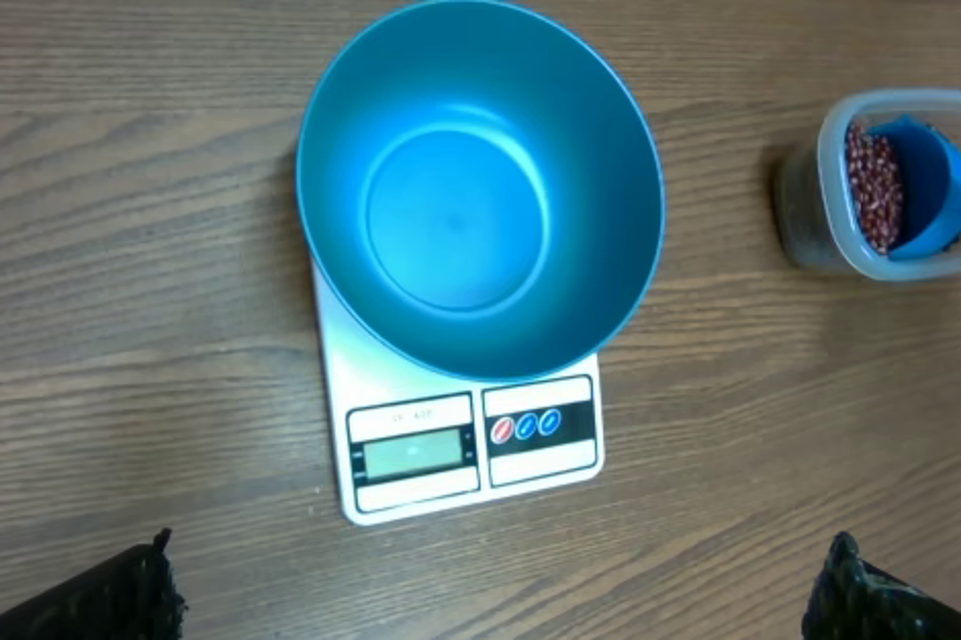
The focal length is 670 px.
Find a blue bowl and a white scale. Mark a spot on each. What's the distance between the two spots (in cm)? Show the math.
Blue bowl: at (481, 185), depth ≈ 35.2 cm
White scale: at (448, 442), depth ≈ 35.6 cm
Gap across the image ≈ 13.8 cm
Depth gap = 35.6 − 35.2 = 0.4 cm
Distance = √(gap across the image² + depth gap²) = √(13.8² + 0.4²) = 13.8 cm
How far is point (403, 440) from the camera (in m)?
0.348
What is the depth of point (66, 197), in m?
0.315
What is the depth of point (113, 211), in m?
0.322
